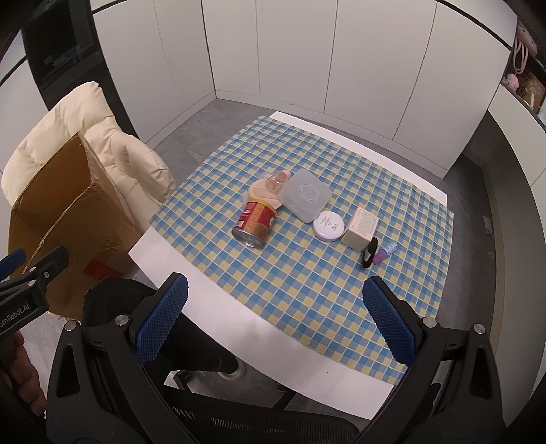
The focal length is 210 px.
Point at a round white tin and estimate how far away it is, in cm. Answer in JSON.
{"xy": [328, 226], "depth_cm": 35.9}
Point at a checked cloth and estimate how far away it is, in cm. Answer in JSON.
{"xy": [324, 273], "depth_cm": 33.3}
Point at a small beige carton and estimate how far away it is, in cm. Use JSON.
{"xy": [359, 230], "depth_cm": 31.5}
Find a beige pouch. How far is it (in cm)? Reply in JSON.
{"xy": [262, 191], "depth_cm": 37.2}
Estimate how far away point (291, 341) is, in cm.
27.7
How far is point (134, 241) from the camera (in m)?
0.36
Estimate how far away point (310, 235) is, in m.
0.37
